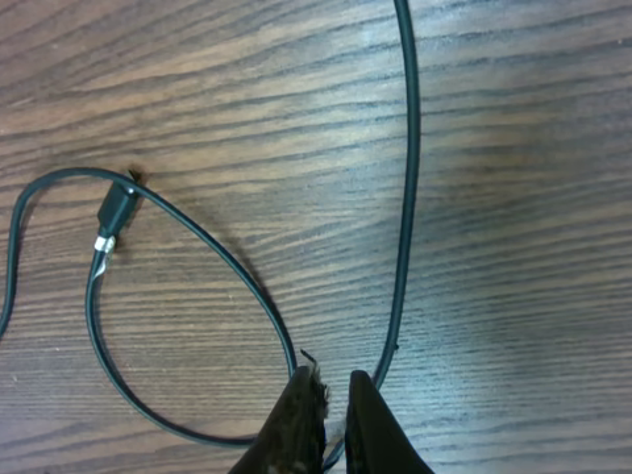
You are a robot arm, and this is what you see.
What depth does the camera see the point at (x=77, y=390) at?
[a] 2 cm
[b] 5 cm
[c] 11 cm
[d] 24 cm
-> [d]
How far away does the point at (x=271, y=125) sit from the point where this was shot?
[a] 16 cm
[b] 11 cm
-> [a]
What's the camera's distance to the point at (x=579, y=253)?
[a] 4 cm
[b] 14 cm
[c] 8 cm
-> [b]
camera to the point at (x=520, y=321) distance pls
[a] 30 cm
[b] 16 cm
-> [b]
So how much further back is the point at (x=25, y=361) than the point at (x=457, y=103), then?
[a] 10 cm
[b] 15 cm
-> [a]
Does the point at (x=159, y=329) lie beyond 32 cm of the camera?
[a] Yes
[b] No
-> [b]
